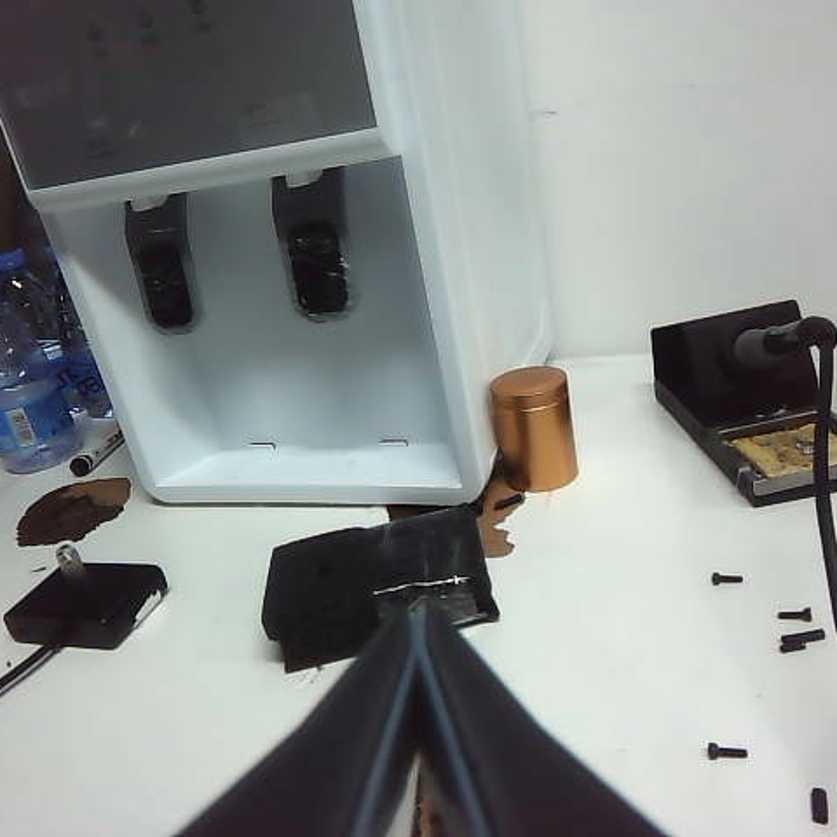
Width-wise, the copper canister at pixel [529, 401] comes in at 4 cm.
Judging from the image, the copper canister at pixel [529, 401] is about 7 cm long.
